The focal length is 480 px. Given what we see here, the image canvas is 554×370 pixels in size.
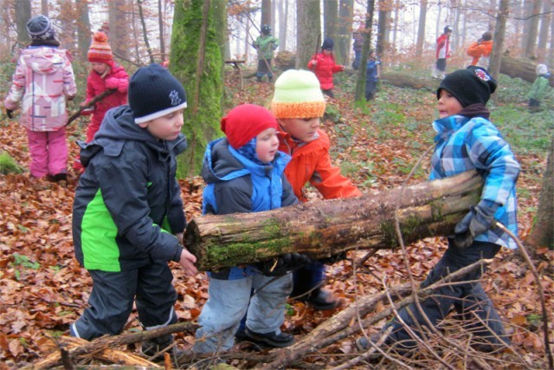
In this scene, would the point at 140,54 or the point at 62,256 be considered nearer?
the point at 62,256

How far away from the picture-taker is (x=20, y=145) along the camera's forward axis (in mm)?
8961

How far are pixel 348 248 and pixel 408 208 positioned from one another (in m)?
0.49

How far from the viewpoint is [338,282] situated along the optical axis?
4781mm

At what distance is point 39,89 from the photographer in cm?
675

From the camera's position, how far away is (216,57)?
6992 mm

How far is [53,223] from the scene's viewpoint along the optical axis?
5668 mm

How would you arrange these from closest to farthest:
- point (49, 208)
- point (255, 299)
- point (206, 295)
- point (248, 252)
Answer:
point (248, 252) → point (255, 299) → point (206, 295) → point (49, 208)

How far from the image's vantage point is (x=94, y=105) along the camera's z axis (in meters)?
7.15

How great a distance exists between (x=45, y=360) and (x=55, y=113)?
5134mm

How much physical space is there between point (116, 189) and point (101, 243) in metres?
0.39

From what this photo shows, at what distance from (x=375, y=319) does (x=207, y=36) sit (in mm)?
5150

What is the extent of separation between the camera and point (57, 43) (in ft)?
22.5

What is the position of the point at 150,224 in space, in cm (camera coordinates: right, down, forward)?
(-75, 24, 286)

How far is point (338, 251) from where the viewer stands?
3.07 metres

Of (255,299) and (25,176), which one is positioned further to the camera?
(25,176)

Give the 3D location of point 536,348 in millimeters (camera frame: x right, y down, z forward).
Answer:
(1889, 1192, 3504)

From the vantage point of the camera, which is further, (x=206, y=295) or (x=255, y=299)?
(x=206, y=295)

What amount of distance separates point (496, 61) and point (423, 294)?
505 inches

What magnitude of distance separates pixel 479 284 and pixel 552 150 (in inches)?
81.3

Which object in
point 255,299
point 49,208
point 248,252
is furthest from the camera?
point 49,208

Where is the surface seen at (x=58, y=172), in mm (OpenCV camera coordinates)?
(-3128, -186, 6883)

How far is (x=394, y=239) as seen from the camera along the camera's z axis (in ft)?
10.3
